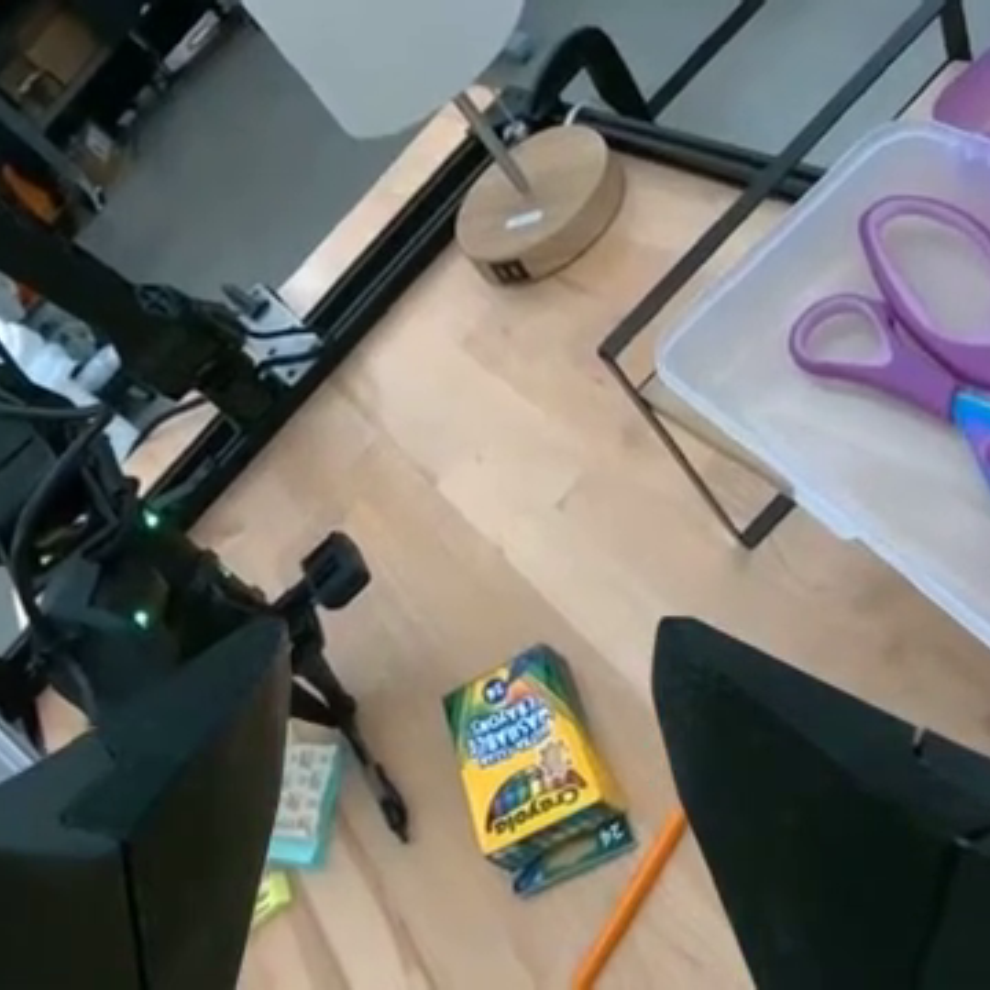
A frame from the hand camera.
Input: Measuring how far the orange pencil at pixel [633, 906] is from the purple-handled scissors at pixel [933, 361], with the tape's end hooked on the orange pencil at pixel [633, 906], which way does the tape run across the photo: left or right?
Output: right
Input: When the wrist drifts right in the image from above the orange pencil at pixel [633, 906], is it going away from or toward the purple-handled scissors at pixel [933, 361]?
Output: toward
